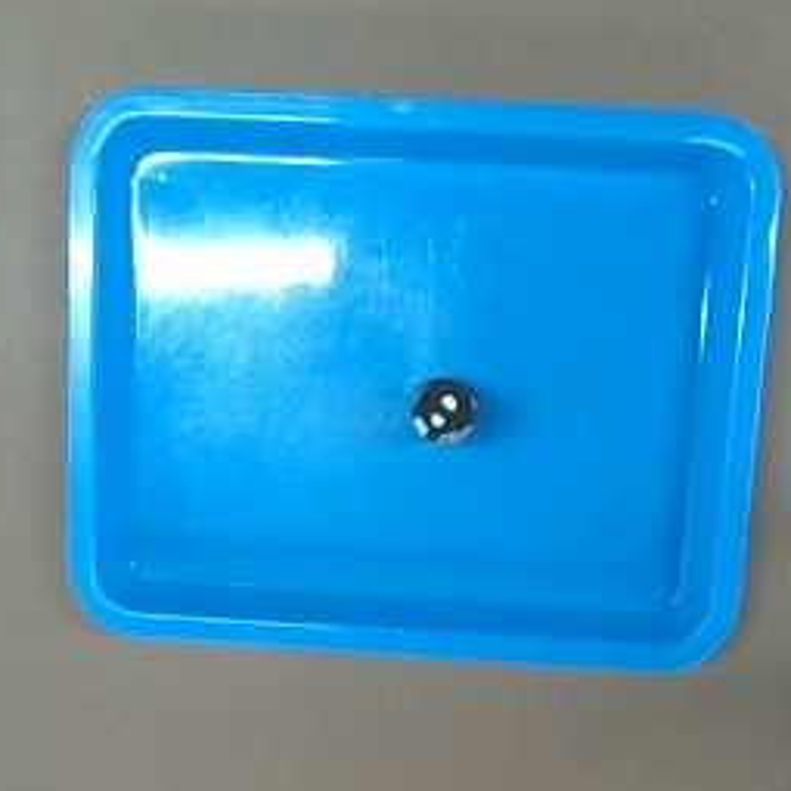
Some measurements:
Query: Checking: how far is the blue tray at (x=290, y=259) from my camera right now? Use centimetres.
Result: 59.5 centimetres
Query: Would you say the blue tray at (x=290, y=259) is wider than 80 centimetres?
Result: No
